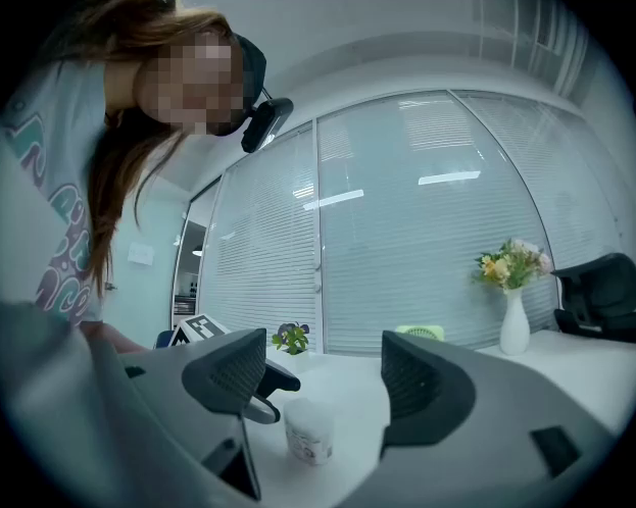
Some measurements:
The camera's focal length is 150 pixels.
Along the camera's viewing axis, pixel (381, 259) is 0.589 m out.
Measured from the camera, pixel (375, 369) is 0.393 m away.
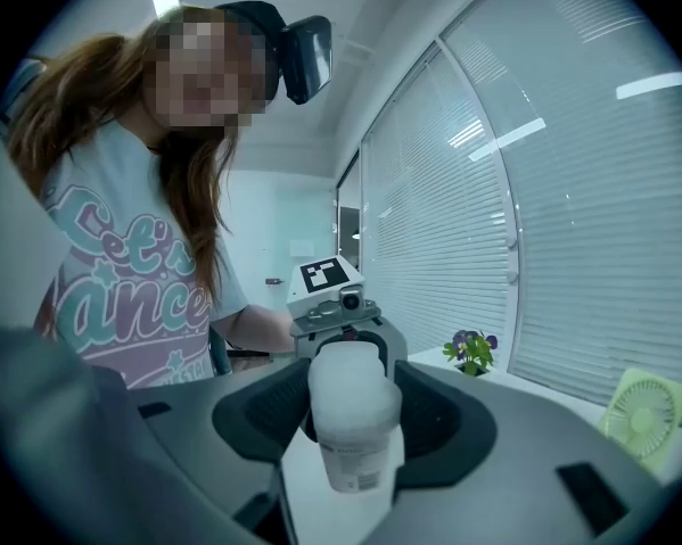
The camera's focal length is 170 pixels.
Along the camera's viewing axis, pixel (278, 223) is 2.090 m out.
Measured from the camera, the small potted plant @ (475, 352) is 0.288 m away.
